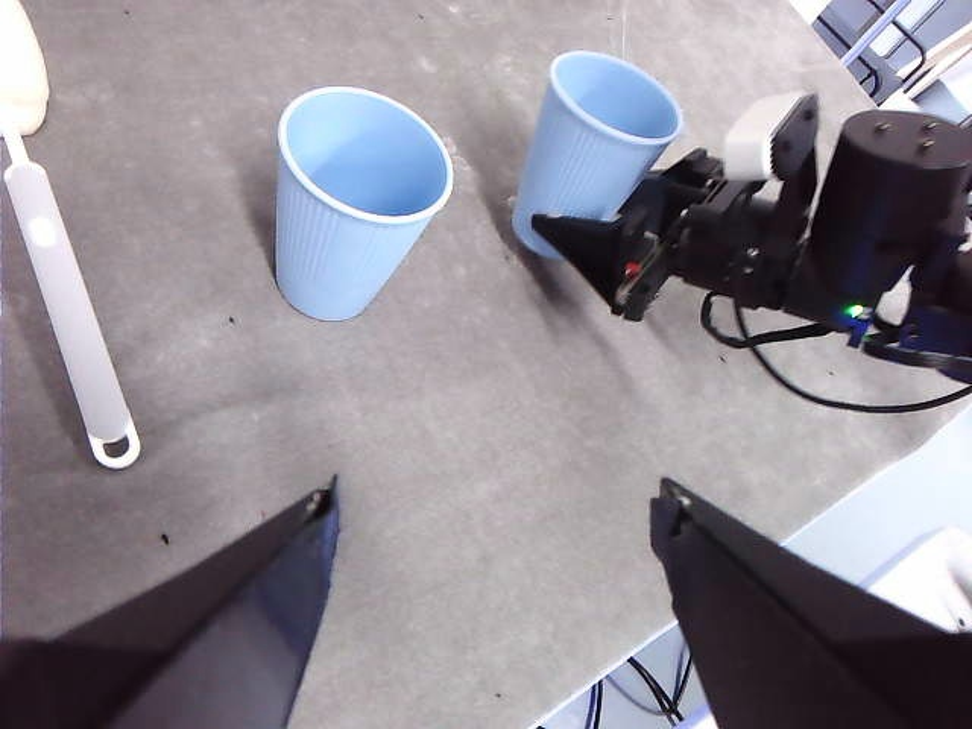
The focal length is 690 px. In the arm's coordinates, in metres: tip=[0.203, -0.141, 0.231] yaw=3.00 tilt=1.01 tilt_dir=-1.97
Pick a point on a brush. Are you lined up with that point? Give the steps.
Brush: pixel (61, 304)
Where the gripper would land if lowered vertically: (304, 694)
Error right in the picture ≈ -0.140 m
Error up in the picture ≈ 0.155 m
Picture right, in the arm's axes = (cos(yaw), sin(yaw)) = (cos(3.00), sin(3.00)) = (-0.990, 0.141)
Picture up, in the arm's axes = (-sin(yaw), cos(yaw)) = (-0.141, -0.990)
Move = error right * picture right + error up * picture up = -0.140 * (-0.990, 0.141) + 0.155 * (-0.141, -0.990) = (0.117, -0.173) m
Target = tip + move = (0.203, -0.141) + (0.117, -0.173) = (0.320, -0.314) m
Distance to move = sqrt(0.117^2 + (-0.173)^2) = 0.209 m
Lined up (within 0.02 m)? 0.209 >= 0.02, so no
